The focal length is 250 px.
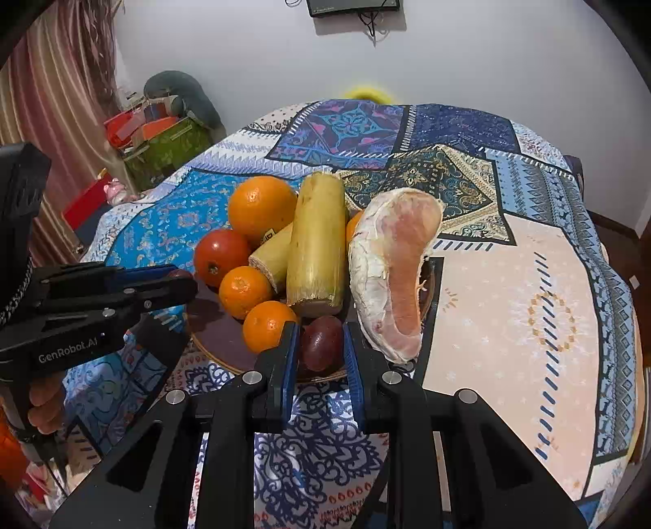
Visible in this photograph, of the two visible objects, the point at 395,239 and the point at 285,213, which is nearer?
the point at 395,239

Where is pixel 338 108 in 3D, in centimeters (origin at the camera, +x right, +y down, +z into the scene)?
(4.2, -32.9, 43.6)

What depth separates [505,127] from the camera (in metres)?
0.297

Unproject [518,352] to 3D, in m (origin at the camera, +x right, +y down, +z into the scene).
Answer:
(0.137, 0.056, 0.125)

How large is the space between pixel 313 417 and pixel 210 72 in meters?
1.639

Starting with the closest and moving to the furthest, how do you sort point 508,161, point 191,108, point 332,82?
point 508,161 < point 332,82 < point 191,108

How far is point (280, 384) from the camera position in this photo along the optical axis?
76 millimetres

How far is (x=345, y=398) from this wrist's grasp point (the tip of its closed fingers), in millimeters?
42

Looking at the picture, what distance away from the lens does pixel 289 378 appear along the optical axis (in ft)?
0.268

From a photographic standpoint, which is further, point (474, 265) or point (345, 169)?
point (345, 169)

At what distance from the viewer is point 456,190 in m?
0.262

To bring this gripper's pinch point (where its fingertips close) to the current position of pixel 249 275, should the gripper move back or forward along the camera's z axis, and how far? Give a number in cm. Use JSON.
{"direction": "forward", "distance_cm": 3.6}

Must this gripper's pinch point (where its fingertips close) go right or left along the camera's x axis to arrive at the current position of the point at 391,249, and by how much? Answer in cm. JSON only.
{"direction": "right", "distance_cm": 3.8}

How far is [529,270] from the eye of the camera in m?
0.161

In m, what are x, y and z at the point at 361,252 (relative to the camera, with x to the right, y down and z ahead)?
(0.022, -0.009, 0.129)

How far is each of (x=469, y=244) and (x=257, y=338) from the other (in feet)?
0.638

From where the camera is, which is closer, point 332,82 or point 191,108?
point 332,82

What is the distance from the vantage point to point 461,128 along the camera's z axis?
31.1cm

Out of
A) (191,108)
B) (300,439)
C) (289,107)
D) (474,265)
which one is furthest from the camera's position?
(191,108)

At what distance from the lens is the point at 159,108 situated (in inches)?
39.99

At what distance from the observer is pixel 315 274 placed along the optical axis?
150mm

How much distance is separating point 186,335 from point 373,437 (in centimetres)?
16.0

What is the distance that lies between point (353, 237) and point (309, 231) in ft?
0.126

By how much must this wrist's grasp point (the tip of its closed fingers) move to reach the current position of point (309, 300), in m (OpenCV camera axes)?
(-0.006, -0.018, 0.017)

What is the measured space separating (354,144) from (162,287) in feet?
1.212

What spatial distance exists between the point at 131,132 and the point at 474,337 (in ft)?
5.589

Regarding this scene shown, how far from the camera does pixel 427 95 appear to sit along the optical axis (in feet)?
2.858
